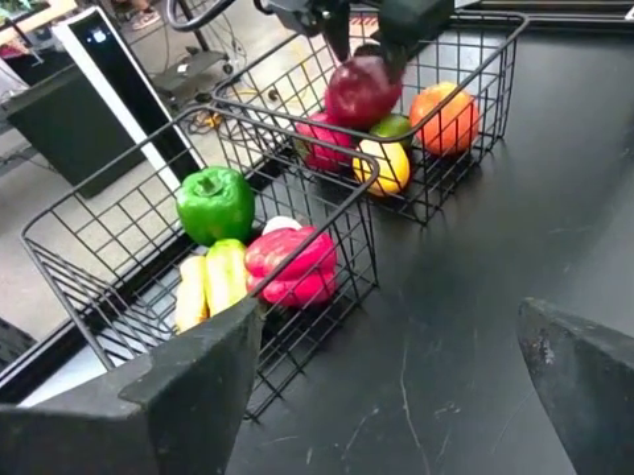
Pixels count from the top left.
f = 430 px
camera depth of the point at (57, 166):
2.50m
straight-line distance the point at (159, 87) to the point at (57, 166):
1.09m
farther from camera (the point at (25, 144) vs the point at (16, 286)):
the point at (25, 144)
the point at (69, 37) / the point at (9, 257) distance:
1.74m
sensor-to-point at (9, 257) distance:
2.49m
